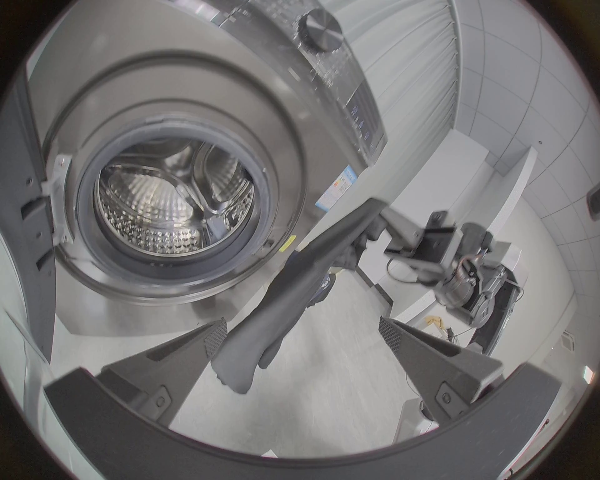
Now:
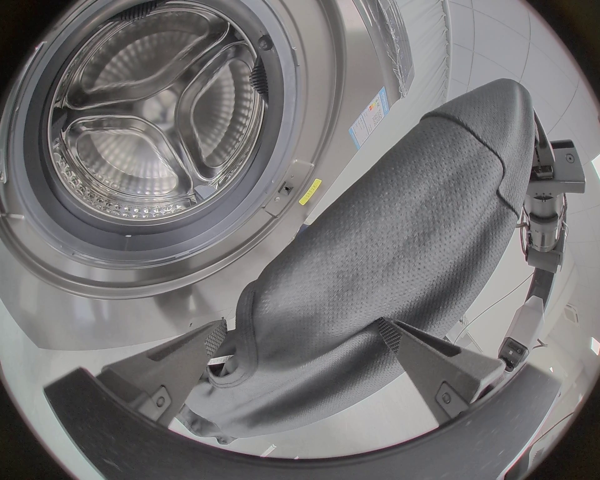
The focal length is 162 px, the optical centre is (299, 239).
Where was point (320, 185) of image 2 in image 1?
[295, 239]
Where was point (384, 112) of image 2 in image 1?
[351, 181]
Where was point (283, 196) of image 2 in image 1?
[267, 247]
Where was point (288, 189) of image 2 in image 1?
[270, 243]
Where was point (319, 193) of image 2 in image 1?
[295, 242]
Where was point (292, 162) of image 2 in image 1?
[272, 229]
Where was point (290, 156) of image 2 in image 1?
[270, 225]
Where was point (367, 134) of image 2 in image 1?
[334, 200]
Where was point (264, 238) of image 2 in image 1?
[253, 271]
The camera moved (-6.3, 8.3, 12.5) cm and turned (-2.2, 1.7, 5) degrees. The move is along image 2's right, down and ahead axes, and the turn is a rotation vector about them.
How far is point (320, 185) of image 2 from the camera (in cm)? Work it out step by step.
In image 1: (295, 239)
Lens distortion: small
Without the rotation = (295, 239) rotated by (2.2, -1.7, -5) degrees = (290, 233)
Parallax in y = 233 - 185 = 48 px
Pixels from centre = 233 - 239 = -6 px
Depth = (focal length × move down - pixels from centre × move ahead) / parallax = (162 × 8.3 - (-6) × 12.5) / 48 = (1344.6 - (-75)) / 48 = 1419.6 / 48 = 29.6 cm
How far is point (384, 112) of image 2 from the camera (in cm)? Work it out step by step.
In image 1: (351, 181)
Lens distortion: too large to triangulate
Estimated depth ≈ 24.5 cm
